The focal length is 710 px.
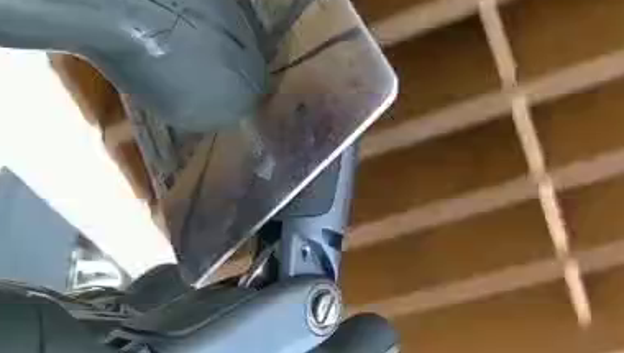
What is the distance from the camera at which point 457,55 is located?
0.599ft

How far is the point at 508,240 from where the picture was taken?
0.204 m

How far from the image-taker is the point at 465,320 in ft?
0.749

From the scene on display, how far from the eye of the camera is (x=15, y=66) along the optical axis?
235 mm

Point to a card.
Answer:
(316,87)
